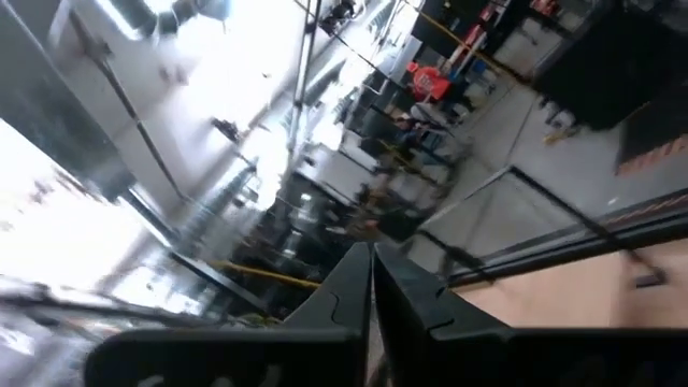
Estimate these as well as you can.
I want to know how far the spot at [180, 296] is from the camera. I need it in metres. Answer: Depth: 3.699m.
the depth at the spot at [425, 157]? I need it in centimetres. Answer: Depth: 450.7cm.
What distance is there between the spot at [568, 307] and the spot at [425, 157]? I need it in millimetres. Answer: approx 4290mm
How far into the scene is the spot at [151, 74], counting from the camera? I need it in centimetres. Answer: It's roughly 281.7cm from the lens.
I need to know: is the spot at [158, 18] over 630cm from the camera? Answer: No.
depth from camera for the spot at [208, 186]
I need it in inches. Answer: 169.1in from the camera.
